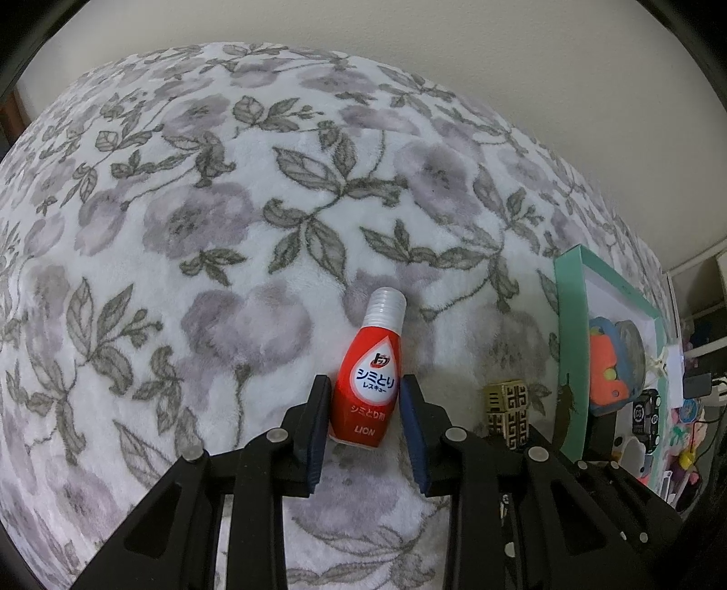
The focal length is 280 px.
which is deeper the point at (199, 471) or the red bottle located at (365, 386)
The red bottle located at (365, 386) is the farther one.
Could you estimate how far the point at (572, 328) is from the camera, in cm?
The camera is 16.1 cm from the point at (572, 328).
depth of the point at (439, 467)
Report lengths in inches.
The point at (439, 467) sits about 2.8 in away.
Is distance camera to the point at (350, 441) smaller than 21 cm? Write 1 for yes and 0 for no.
1
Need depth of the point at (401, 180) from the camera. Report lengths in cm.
I'd estimate 17.7 cm.
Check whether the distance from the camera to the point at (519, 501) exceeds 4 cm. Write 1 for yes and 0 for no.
1
